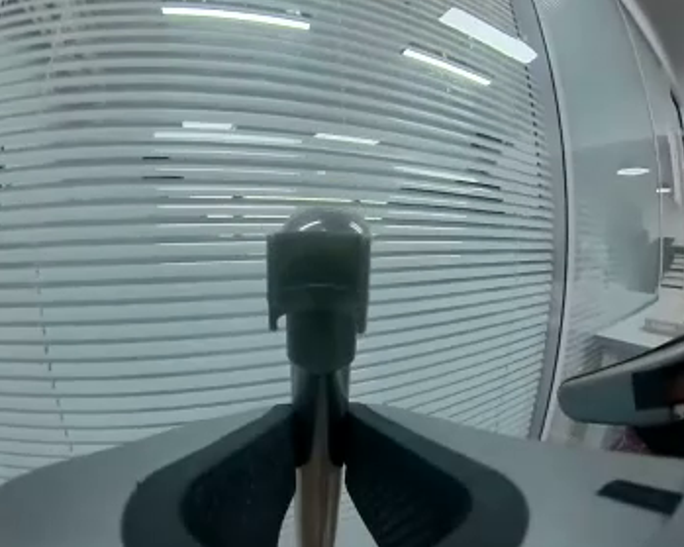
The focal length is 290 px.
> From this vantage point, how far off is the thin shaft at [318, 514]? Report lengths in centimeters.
Relative to the camera, the thin shaft at [318, 514] sits at a depth of 10.2 cm.
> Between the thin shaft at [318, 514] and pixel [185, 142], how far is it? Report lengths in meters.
In the real scene, pixel [185, 142] and the thin shaft at [318, 514] are separated by 0.320 m, point to point.
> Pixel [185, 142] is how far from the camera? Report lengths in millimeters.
From the viewpoint of this photo, pixel [185, 142] is 262 mm away.
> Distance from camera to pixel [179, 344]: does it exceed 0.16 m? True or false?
true
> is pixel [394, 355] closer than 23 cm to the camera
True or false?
false
